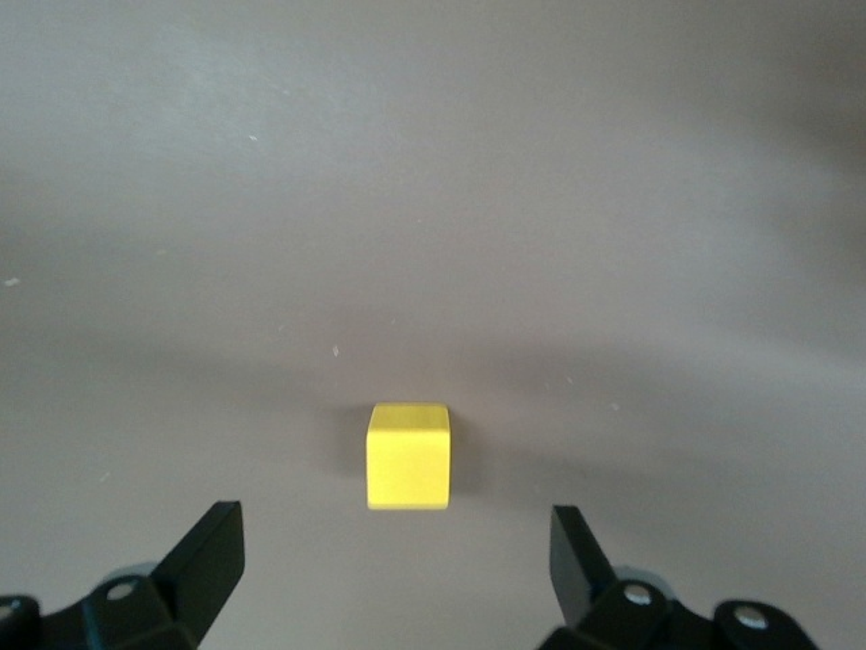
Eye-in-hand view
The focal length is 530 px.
The small yellow block at (x=407, y=434) measures 5 centimetres across.
The small yellow block at (x=407, y=434) appears at a camera distance of 31 centimetres.
